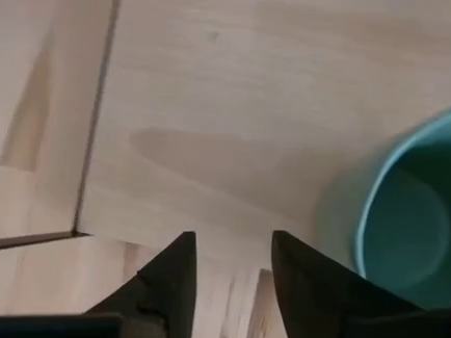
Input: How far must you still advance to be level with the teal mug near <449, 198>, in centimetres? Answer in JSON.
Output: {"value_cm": 7.0}
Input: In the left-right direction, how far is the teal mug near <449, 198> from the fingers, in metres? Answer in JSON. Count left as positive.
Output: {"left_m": -0.120}
